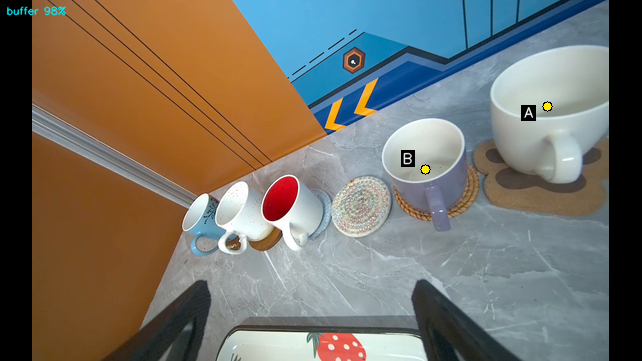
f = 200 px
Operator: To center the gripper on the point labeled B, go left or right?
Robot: Right.
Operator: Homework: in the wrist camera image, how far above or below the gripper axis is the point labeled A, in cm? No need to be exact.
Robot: Up 5 cm.
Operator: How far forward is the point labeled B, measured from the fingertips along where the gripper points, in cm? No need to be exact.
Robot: 20 cm.
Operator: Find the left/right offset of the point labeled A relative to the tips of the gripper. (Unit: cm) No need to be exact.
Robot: Right 25 cm.
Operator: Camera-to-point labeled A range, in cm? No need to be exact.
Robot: 22 cm.
